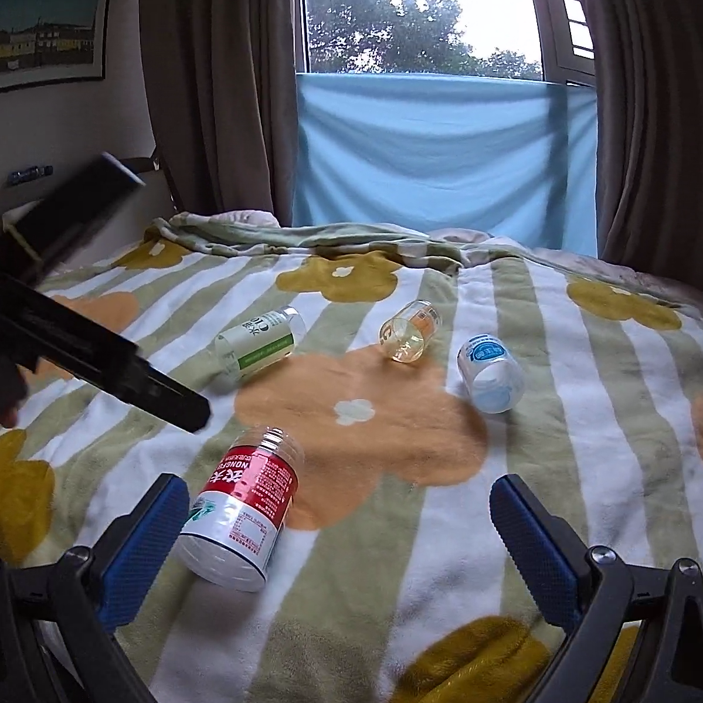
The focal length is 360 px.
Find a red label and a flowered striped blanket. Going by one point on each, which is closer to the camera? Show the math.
Red label: at (255, 477), depth ≈ 22.9 cm
Flowered striped blanket: at (370, 622), depth ≈ 18.1 cm
Depths: 18.1 < 22.9
Answer: flowered striped blanket
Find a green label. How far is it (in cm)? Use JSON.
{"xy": [285, 342], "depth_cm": 43.7}
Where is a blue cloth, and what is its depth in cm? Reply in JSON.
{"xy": [418, 152], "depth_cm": 97.9}
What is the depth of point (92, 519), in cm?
24.6
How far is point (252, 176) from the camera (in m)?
0.997
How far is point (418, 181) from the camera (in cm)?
103.3
